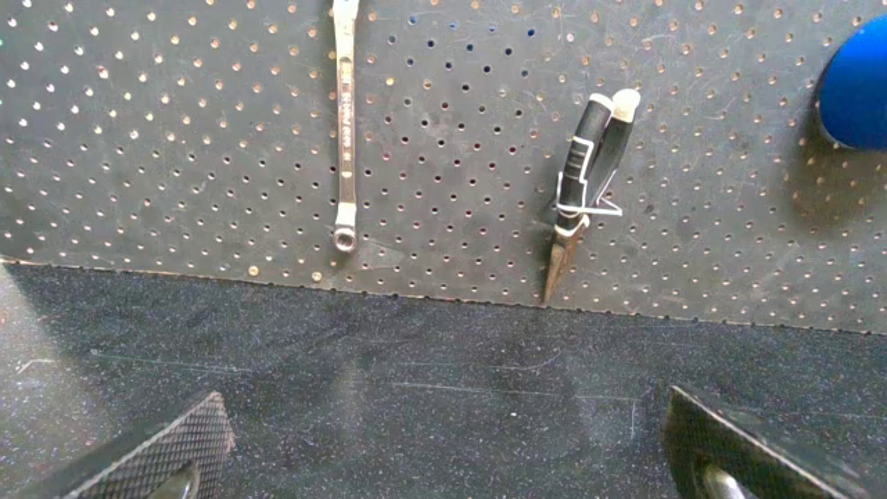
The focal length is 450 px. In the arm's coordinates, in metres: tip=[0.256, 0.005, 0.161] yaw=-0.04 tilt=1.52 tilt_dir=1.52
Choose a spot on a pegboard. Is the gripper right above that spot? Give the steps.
Pegboard: at (168, 108)
Spot straight below the gripper: below the image
Offset right in the image: about -0.196 m
Offset up in the image: about 0.252 m
Image right, in the arm's axes = (cos(yaw), sin(yaw)) = (cos(-0.04), sin(-0.04)) = (0.999, -0.040)
Image up, in the arm's axes = (-sin(yaw), cos(yaw)) = (0.040, 0.999)
Move = offset right * image right + offset up * image up = -0.196 * (0.999, -0.040) + 0.252 * (0.040, 0.999) = (-0.186, 0.260) m
Goal = tip + move = (0.256, 0.005) + (-0.186, 0.260) = (0.070, 0.265) m
Distance to move = sqrt((-0.186)^2 + 0.260^2) = 0.320 m
Lined up (within 0.02 m)? 0.320 >= 0.02, so no
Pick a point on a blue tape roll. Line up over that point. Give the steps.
Blue tape roll: at (854, 78)
Spot straight below the gripper: below the image
Offset right in the image: about 0.248 m
Offset up in the image: about 0.232 m
Image right, in the arm's axes = (cos(yaw), sin(yaw)) = (cos(-0.04), sin(-0.04)) = (0.999, -0.040)
Image up, in the arm's axes = (-sin(yaw), cos(yaw)) = (0.040, 0.999)
Move = offset right * image right + offset up * image up = 0.248 * (0.999, -0.040) + 0.232 * (0.040, 0.999) = (0.257, 0.222) m
Goal = tip + move = (0.256, 0.005) + (0.257, 0.222) = (0.513, 0.227) m
Distance to move = sqrt(0.257^2 + 0.222^2) = 0.340 m
Lined up to begin with (within 0.02 m)? 0.340 >= 0.02, so no
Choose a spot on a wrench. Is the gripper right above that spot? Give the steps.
Wrench: at (343, 234)
Spot straight below the gripper: below the image
Offset right in the image: about -0.070 m
Offset up in the image: about 0.248 m
Image right, in the arm's axes = (cos(yaw), sin(yaw)) = (cos(-0.04), sin(-0.04)) = (0.999, -0.040)
Image up, in the arm's axes = (-sin(yaw), cos(yaw)) = (0.040, 0.999)
Move = offset right * image right + offset up * image up = -0.070 * (0.999, -0.040) + 0.248 * (0.040, 0.999) = (-0.060, 0.251) m
Goal = tip + move = (0.256, 0.005) + (-0.060, 0.251) = (0.196, 0.256) m
Distance to move = sqrt((-0.060)^2 + 0.251^2) = 0.258 m
Lined up (within 0.02 m)? 0.258 >= 0.02, so no
